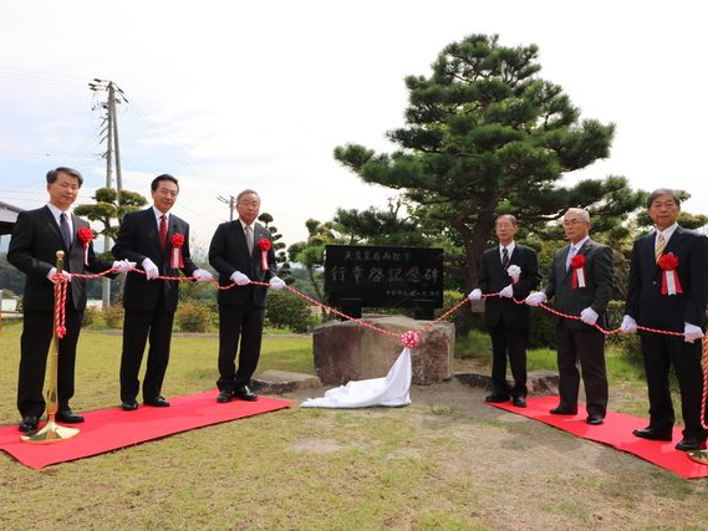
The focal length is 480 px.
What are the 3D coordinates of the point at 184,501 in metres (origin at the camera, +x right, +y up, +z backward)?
(-0.74, -1.04, -2.12)

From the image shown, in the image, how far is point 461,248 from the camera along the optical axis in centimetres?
1120

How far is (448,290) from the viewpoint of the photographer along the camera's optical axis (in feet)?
37.5

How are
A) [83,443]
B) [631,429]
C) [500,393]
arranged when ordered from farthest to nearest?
1. [500,393]
2. [631,429]
3. [83,443]

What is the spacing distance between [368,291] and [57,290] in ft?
13.6

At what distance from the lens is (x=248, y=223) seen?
4.27m

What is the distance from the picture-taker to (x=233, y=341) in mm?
4193

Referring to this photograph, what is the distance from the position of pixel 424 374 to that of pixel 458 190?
3.29 metres

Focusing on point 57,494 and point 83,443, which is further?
point 83,443

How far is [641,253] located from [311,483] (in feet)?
8.81

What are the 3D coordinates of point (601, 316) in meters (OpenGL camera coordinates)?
(1.97, -0.41, -3.79)

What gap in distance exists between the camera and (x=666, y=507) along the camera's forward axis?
2.16 m

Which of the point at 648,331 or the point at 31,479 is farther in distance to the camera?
the point at 648,331

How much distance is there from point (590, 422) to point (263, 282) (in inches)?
113

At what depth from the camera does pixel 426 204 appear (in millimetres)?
8118

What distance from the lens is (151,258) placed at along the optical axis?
3837mm

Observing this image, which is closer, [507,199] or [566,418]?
[566,418]

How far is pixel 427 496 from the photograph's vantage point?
2.21 m

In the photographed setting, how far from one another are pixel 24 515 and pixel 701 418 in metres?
3.64

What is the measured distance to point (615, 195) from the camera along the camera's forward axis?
7.19 metres

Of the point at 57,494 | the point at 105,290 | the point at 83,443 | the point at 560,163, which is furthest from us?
the point at 105,290

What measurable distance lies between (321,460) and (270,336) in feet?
28.5

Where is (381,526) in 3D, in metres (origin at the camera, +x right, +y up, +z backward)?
(0.11, -1.04, -1.92)
